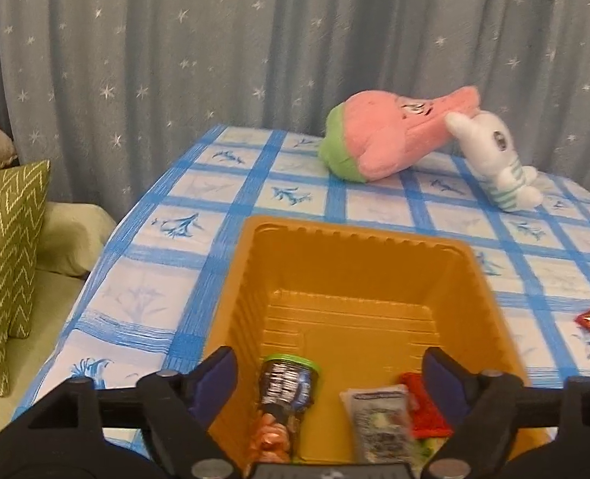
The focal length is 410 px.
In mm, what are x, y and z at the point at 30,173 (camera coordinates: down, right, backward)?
(-150, -585, -743)

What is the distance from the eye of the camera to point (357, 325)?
356 mm

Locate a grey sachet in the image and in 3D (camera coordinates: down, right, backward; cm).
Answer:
(380, 417), at (12.1, 5.7, -25.1)

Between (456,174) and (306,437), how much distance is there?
22.31 inches

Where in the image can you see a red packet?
(424, 401)

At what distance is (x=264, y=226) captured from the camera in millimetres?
364

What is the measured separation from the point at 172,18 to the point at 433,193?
0.608 m

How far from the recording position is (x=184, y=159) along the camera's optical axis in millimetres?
626

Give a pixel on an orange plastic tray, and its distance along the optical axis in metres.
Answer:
[369, 260], 0.372 metres

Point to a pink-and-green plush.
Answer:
(386,141)

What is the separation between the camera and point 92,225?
0.804 metres

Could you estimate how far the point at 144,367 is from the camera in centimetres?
29.6

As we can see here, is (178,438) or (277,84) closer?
(178,438)

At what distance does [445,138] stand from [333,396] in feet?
1.405

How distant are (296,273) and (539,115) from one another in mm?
647

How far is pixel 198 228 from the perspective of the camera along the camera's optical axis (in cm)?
46.2

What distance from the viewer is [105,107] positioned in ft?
2.611

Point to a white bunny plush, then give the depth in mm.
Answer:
(500,162), 517 mm

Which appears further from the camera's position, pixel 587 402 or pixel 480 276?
pixel 480 276

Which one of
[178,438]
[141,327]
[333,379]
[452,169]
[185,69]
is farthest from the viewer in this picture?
[185,69]

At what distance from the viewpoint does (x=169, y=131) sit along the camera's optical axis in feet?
2.793

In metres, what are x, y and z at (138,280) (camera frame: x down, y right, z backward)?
(0.039, -0.156, -0.379)
